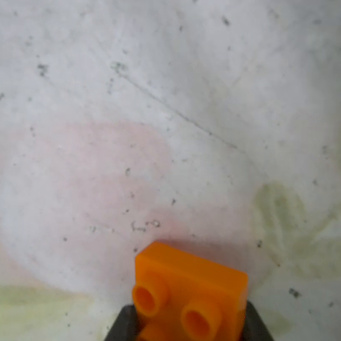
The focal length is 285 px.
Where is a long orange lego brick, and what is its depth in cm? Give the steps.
Pixel: (191, 296)
Edge pixels: (140, 329), (239, 336)
Apparent size = sqrt((239 - 140)**2 + (336 - 329)**2) = 99 px
Actual size ~ 2.9 cm
Depth = focal length * actual size / apparent size = 285 * 2.9 / 99 = 8.3 cm
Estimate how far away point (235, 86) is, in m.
0.077
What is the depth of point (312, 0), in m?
0.070
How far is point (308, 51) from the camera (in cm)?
7.3
